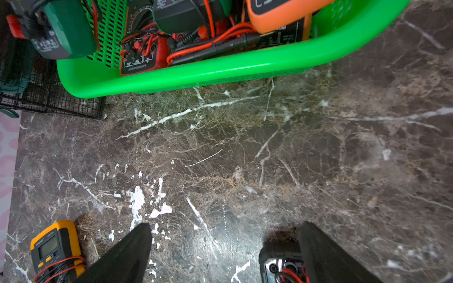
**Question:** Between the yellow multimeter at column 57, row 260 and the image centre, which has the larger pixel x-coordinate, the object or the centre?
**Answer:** The centre

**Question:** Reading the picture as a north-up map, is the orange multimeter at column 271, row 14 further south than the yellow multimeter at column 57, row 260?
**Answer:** No

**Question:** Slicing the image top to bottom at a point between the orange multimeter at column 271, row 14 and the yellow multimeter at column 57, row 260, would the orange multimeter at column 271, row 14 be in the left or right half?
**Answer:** Right

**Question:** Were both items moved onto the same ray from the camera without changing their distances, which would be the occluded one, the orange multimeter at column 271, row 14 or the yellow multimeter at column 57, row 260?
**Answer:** The yellow multimeter

